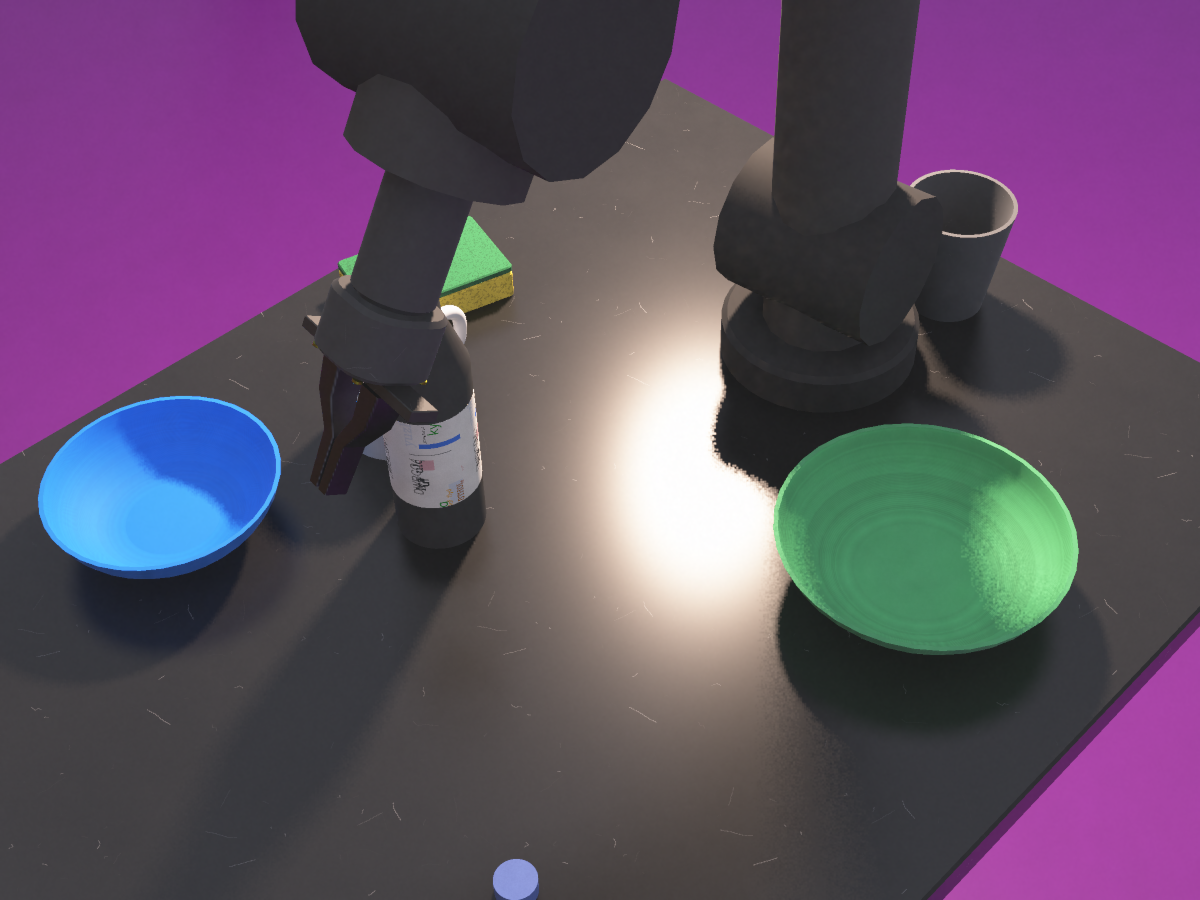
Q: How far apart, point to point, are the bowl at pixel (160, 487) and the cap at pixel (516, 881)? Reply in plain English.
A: They're about 39.7 centimetres apart.
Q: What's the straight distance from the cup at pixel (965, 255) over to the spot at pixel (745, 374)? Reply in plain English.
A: roughly 17.9 centimetres
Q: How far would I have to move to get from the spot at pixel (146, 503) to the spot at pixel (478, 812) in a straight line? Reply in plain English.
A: Straight line: 33.7 centimetres.
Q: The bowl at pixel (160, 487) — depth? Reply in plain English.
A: Somewhere near 108.9 centimetres.
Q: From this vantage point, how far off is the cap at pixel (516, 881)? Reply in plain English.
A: The cap at pixel (516, 881) sits about 86.8 centimetres away.
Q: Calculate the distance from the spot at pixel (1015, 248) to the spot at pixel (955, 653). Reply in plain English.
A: About 184.1 centimetres.
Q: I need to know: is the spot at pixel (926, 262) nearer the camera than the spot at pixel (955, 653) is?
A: nope
